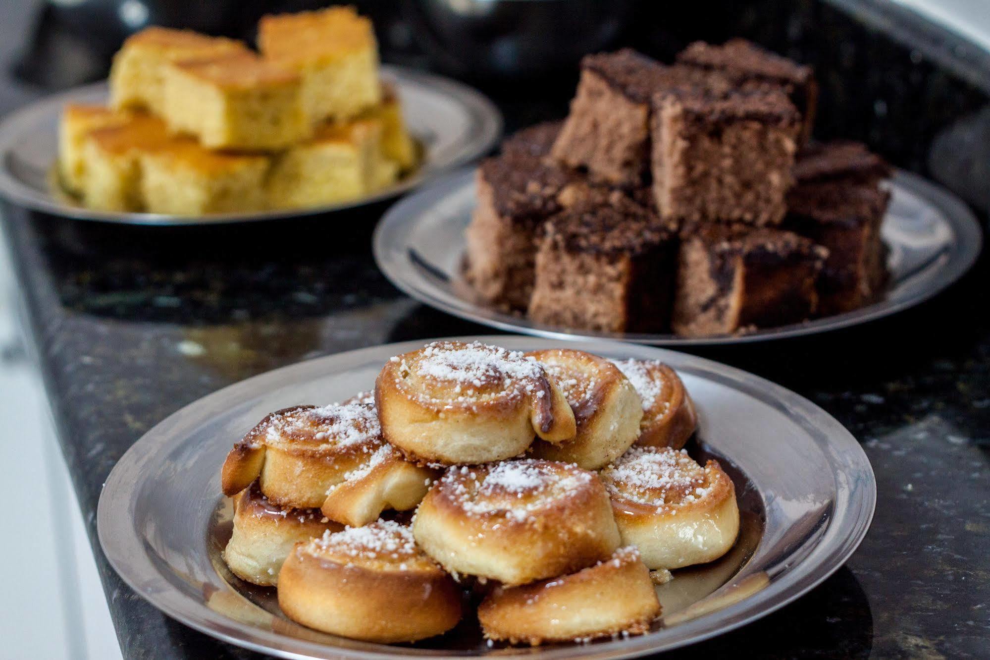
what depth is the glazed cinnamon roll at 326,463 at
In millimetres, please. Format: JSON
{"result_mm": 567}

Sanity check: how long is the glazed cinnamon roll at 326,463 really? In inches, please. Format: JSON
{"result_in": 2.7}

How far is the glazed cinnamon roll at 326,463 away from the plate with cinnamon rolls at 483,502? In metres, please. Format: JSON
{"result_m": 0.061}

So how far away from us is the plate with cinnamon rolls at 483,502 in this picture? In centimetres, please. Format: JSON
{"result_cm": 53.9}

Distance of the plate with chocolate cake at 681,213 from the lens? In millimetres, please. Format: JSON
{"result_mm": 826}

